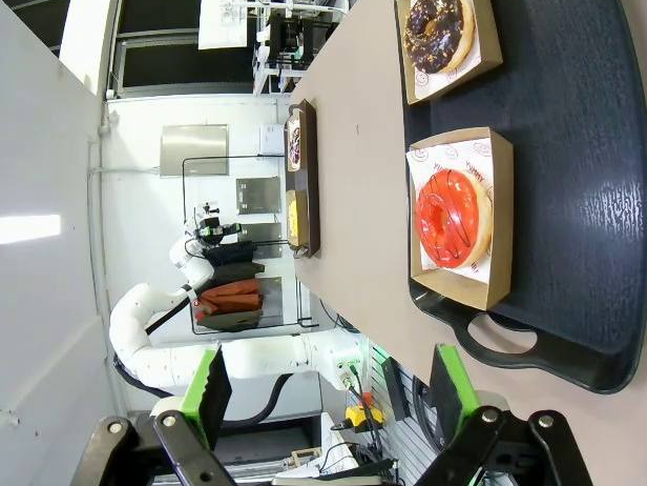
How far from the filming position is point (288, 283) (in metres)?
4.267

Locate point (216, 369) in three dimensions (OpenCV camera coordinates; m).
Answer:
(-0.039, 0.047, 0.132)

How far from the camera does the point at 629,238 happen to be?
0.610 ft

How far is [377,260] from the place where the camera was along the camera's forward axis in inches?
23.01

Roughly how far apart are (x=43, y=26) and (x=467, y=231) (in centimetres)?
429.2

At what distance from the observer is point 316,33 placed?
2.789 meters

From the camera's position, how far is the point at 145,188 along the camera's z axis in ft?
11.709

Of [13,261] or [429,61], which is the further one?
[13,261]

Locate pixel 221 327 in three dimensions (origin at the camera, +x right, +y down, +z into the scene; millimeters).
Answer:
(-1091, 899, 3905)

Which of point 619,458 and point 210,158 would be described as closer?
point 619,458

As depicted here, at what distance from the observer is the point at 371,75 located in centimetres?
56.1

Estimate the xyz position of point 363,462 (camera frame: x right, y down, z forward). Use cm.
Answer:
(11.4, 61.0, 94.1)

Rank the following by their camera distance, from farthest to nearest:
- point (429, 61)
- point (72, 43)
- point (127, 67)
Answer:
point (127, 67)
point (72, 43)
point (429, 61)

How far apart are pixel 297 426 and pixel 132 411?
206.9 centimetres

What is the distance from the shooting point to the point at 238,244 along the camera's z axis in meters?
4.030

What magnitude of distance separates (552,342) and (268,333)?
13.586ft

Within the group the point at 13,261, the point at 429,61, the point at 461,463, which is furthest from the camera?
the point at 13,261

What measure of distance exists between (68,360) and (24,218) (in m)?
1.212

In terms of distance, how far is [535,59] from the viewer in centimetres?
24.5

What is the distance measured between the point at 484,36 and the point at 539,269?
0.198m

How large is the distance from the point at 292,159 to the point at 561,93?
0.771 meters

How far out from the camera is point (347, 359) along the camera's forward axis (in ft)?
3.364

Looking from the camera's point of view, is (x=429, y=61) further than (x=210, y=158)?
No
